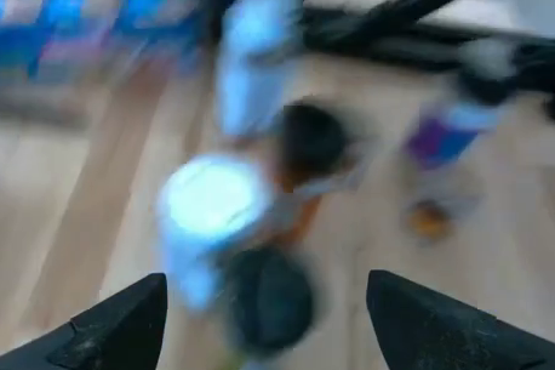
> If the gripper were moved 43 centimeters forward, would its fingertips stop short of the black lid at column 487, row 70?
no
> Determine whether the black lid lies to the right or left of the gripper in image coordinates.
right
